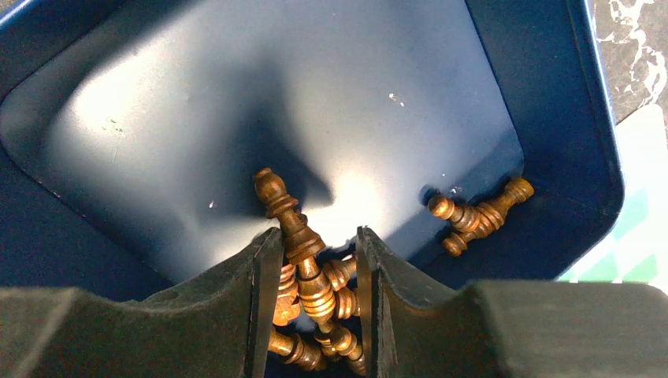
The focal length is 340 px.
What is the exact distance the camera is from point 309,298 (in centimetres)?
16.5

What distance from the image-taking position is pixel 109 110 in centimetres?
12.6

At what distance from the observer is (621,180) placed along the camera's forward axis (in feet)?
0.467

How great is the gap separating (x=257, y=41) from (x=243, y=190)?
2.45 inches

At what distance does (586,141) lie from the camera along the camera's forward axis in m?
0.145

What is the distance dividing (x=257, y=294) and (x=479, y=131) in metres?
0.142

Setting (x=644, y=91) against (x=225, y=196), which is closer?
(x=225, y=196)

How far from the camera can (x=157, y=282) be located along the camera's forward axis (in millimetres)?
146

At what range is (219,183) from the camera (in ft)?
0.486

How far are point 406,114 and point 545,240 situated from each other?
0.304 feet

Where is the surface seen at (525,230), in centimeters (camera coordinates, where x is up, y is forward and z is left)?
(-2.0, 17.9, -10.1)

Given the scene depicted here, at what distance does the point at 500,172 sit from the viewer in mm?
195

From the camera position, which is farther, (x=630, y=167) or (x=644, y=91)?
(x=630, y=167)

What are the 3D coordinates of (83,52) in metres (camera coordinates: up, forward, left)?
(0.049, 0.118, 0.087)

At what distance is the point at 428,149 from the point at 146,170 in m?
0.130

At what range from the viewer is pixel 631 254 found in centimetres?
26.8

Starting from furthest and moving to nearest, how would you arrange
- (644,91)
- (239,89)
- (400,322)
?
(644,91), (239,89), (400,322)

